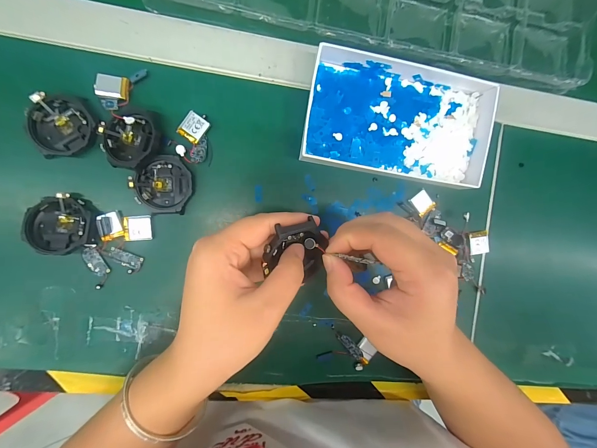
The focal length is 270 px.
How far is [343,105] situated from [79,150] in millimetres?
236

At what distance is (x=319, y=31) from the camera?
0.260 m

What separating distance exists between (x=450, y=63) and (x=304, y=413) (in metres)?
0.365

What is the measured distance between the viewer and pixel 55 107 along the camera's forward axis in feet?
0.748

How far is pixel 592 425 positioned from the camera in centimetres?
51.1

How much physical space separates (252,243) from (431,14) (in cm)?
29.7

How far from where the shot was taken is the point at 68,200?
232mm

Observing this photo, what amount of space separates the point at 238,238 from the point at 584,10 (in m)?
0.426

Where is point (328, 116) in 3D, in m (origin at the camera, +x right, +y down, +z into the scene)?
(0.029, -0.102, 0.258)

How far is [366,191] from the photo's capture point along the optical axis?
0.272 metres

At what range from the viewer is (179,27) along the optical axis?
0.792ft

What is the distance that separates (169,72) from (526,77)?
0.353 m

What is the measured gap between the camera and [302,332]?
0.889 ft

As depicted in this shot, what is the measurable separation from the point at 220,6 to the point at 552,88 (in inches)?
13.80

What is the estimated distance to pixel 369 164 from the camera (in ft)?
0.880

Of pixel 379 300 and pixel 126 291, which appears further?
pixel 126 291

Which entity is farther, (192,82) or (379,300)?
(192,82)

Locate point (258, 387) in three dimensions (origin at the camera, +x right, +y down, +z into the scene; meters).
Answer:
(-0.039, 0.160, 0.267)

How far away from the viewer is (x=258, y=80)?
0.254 metres

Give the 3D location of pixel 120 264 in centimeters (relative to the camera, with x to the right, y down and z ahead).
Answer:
(-16.0, 3.6, 24.4)

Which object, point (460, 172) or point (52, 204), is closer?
point (52, 204)
